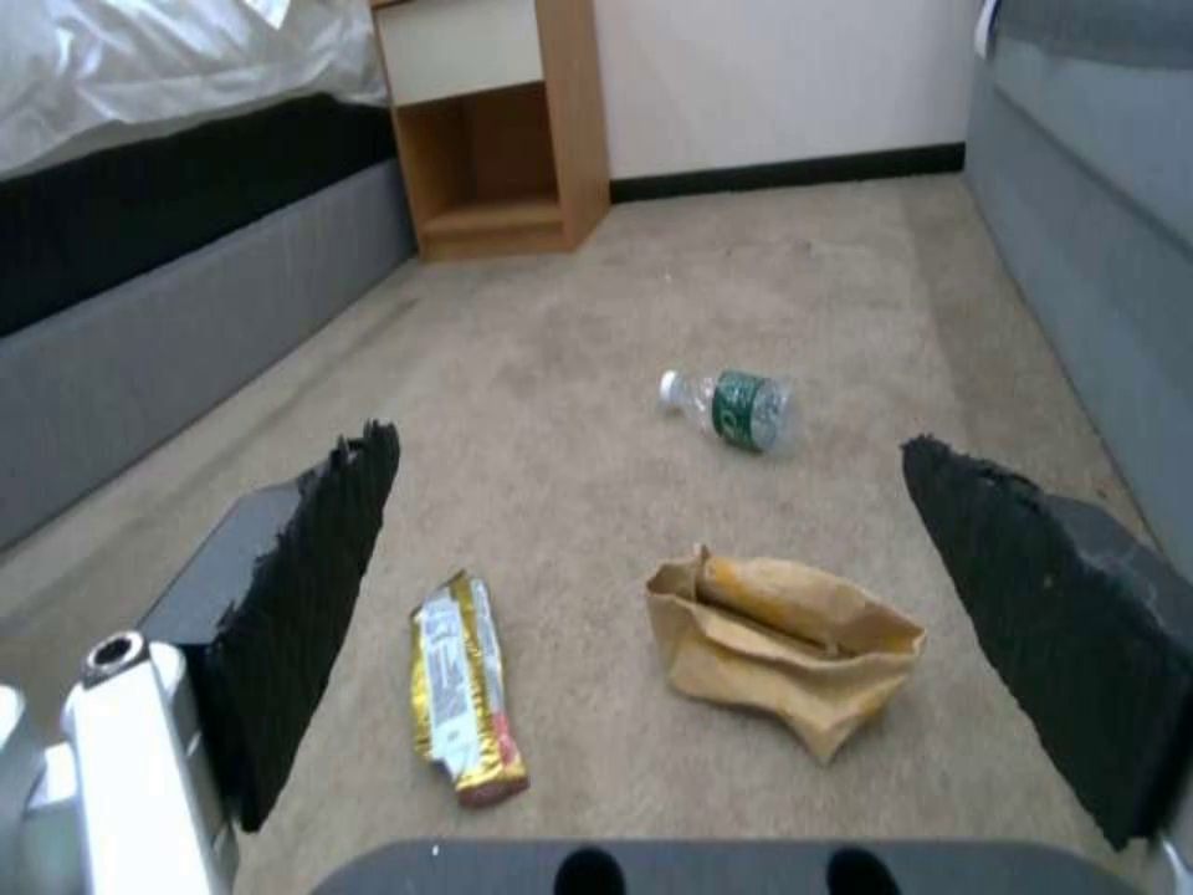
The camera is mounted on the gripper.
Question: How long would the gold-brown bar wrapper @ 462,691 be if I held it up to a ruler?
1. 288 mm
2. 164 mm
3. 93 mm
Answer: 2

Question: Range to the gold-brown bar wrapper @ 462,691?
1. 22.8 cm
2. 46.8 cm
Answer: 2

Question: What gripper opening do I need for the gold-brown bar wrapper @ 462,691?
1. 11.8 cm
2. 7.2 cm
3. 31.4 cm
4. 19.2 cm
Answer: 2

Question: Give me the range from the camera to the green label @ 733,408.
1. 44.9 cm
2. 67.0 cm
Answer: 2

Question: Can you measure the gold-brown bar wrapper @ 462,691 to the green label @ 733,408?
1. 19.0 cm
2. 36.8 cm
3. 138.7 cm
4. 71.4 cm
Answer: 2

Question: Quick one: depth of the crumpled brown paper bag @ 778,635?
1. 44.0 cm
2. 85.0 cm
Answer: 1

